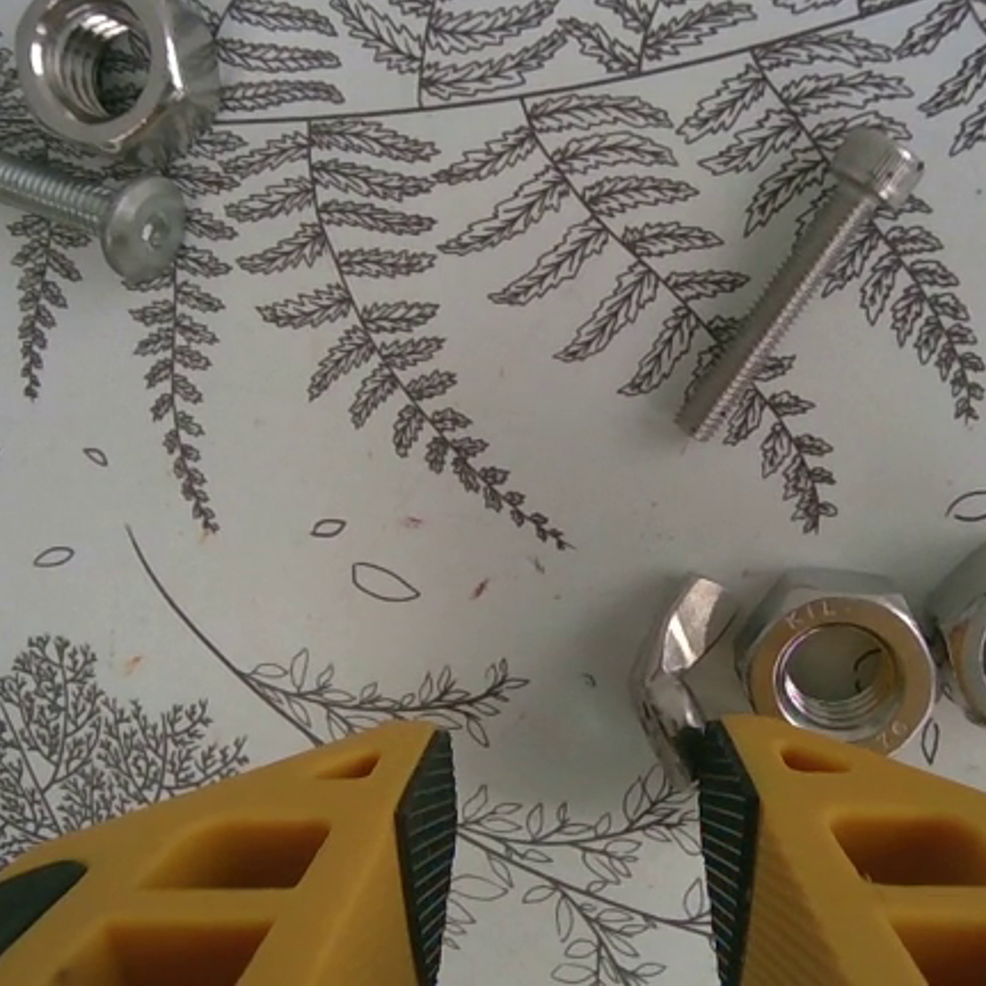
Which side of the frame should the arm head for if it wants to avoid the screw at pixel [875, 172]: right or left?
left
Sorting by position in the frame with the lowest in the image listed first, which of the screw at pixel [875, 172] or the shiny silver nut at pixel [833, 660] comes first?
the shiny silver nut
